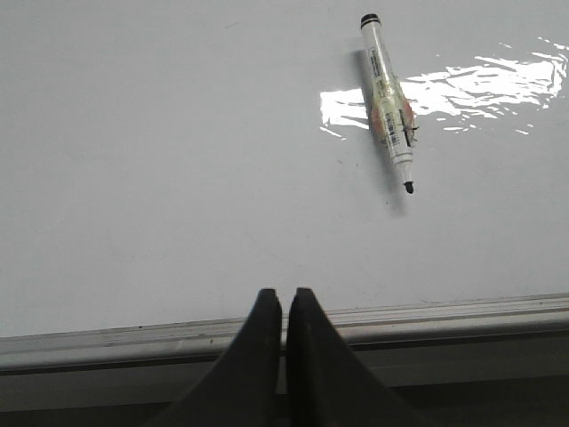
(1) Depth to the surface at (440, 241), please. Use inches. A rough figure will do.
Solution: It's 12 in away.
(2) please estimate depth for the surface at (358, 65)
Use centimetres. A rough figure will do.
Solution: The depth is 34 cm.
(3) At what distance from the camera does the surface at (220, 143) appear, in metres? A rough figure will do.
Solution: 0.33 m from the camera.
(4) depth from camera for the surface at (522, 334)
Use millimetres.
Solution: About 275 mm from the camera.
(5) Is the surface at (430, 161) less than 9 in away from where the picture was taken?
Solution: No.
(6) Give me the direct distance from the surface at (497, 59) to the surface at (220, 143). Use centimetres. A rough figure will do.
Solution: I get 22 cm.
